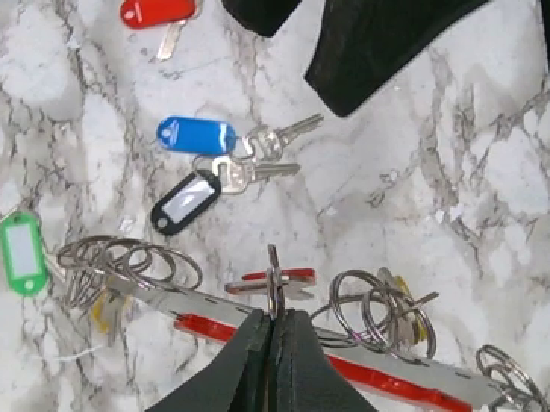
**Would a line sliding down from the top of the photo reach the black tag at [194, 196] before the red key at [170, 3]?**
No

**Tap the green tag at [18, 230] on its right side, camera view. Does the green tag at [18, 230] end up farther or closer, relative to the black tag at [194, 196]?**
Farther

**Would the green tag at [18, 230] sit on the left once the photo is rotated through 180 degrees?**
No

**Would the red key at [170, 3] mostly fit inside a crop of the image's right half?**
No

